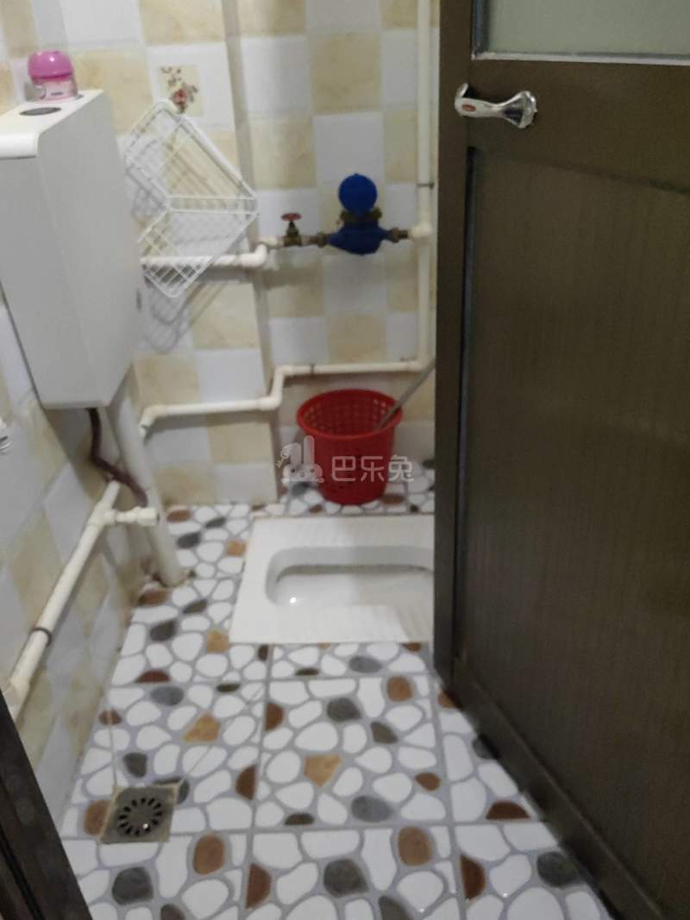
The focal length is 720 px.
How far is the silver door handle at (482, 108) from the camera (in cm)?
74.6
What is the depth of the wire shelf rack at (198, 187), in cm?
140.0
